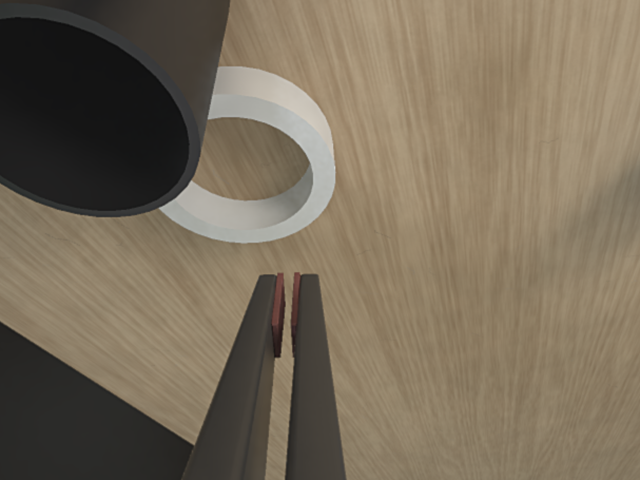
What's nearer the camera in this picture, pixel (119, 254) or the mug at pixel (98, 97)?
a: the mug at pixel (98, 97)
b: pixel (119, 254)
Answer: a
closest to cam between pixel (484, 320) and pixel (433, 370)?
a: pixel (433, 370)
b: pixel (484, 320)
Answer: b
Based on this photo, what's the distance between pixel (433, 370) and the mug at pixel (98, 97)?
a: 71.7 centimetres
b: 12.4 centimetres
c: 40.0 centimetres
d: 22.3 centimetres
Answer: c
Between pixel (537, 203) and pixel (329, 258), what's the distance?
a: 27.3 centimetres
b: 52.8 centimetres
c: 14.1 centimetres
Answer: c
